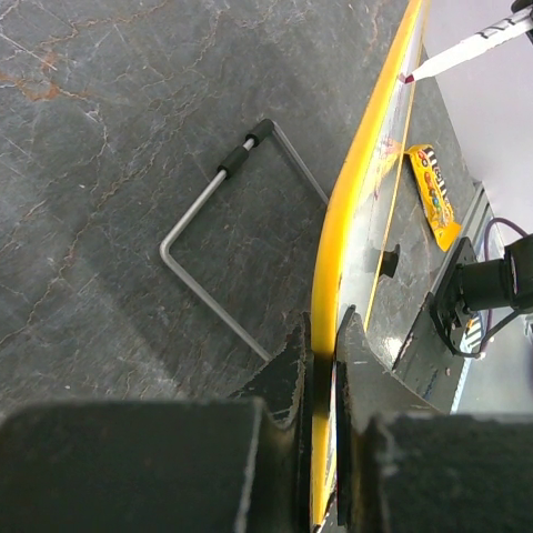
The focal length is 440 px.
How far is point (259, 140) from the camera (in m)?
0.307
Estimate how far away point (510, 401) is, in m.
0.695
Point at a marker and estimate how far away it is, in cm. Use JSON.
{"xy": [519, 22], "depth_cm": 21.6}
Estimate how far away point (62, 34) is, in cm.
21.1
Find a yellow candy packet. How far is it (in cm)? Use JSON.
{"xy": [428, 172], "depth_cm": 53.7}
